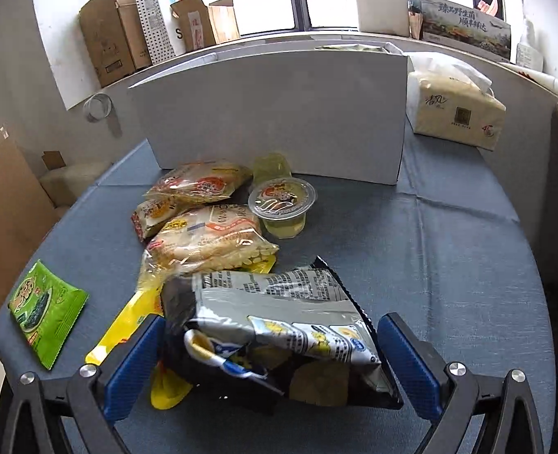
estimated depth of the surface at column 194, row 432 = 95 millimetres
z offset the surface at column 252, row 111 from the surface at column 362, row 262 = 48 millimetres
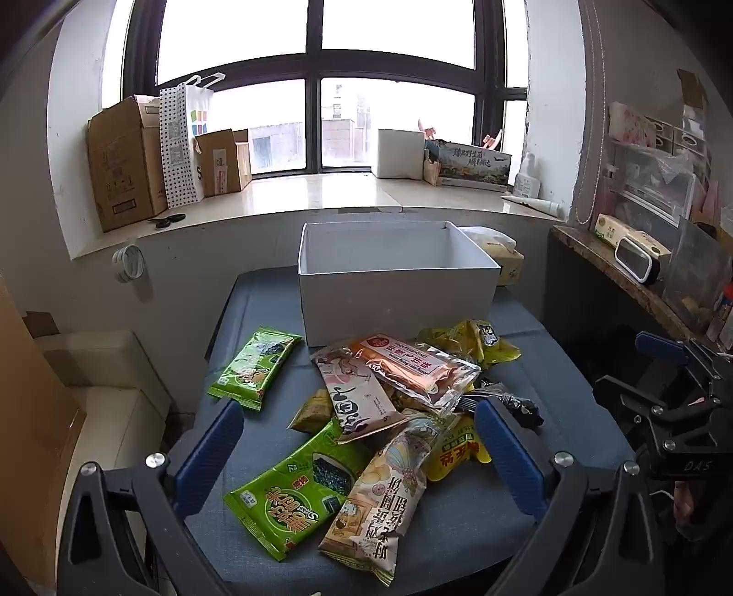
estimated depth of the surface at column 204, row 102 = 634 millimetres
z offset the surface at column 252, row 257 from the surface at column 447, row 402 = 331 millimetres
